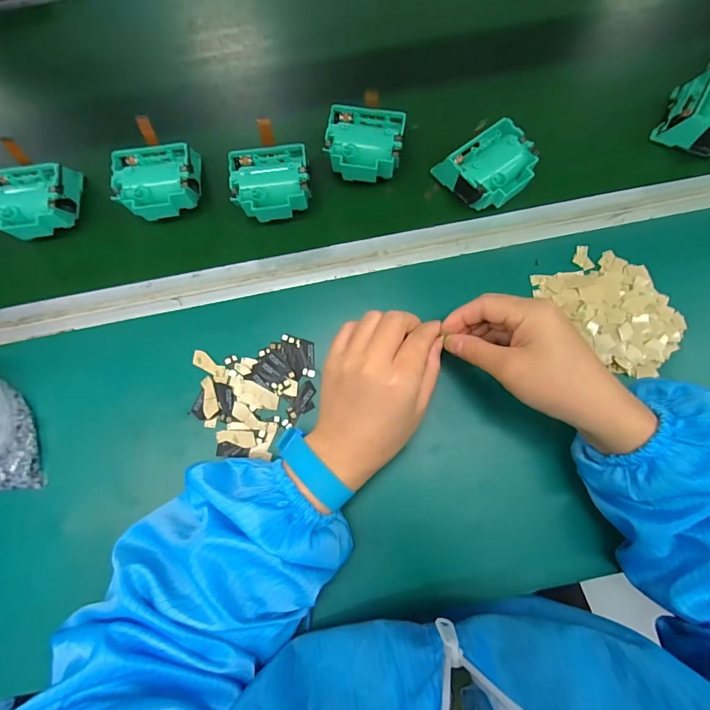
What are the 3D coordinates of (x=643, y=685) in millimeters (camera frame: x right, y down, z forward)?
(158, 181, 216)

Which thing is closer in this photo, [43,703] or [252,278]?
[43,703]

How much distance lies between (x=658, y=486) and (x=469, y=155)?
31.4 centimetres

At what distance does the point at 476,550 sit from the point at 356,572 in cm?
10.5

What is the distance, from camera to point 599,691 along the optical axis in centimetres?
21.7

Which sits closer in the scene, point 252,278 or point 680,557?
point 680,557

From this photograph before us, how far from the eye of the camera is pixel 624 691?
0.217 metres

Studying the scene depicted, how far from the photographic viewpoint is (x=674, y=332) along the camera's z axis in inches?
14.08

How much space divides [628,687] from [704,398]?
0.184m

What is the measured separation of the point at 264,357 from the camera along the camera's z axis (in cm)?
36.8

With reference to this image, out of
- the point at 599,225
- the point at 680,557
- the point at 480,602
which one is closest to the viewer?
the point at 680,557

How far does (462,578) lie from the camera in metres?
0.332

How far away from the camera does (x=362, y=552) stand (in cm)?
34.2

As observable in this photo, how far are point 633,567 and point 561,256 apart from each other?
0.273 metres

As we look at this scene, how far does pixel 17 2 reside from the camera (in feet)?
1.646

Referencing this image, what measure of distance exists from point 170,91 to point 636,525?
0.811 metres

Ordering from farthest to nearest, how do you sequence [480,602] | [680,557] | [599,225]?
1. [599,225]
2. [480,602]
3. [680,557]

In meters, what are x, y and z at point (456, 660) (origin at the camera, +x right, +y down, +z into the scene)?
(0.054, 0.162, 0.210)

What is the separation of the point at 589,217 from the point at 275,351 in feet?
1.090

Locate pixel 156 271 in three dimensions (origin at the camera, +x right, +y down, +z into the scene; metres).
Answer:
(-0.217, -0.091, 0.433)

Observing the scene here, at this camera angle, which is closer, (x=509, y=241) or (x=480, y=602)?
(x=480, y=602)

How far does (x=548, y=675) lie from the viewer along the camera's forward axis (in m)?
0.225

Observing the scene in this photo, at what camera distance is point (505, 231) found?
1.291ft
